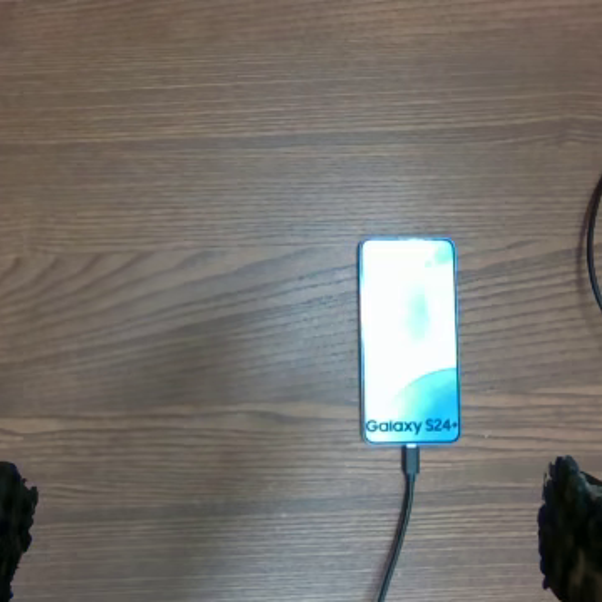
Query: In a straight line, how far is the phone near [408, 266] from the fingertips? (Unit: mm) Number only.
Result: 342
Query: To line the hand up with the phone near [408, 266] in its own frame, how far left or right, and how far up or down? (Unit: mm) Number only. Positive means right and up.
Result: 89, -88
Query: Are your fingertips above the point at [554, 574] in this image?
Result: yes
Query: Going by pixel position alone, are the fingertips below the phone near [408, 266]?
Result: yes
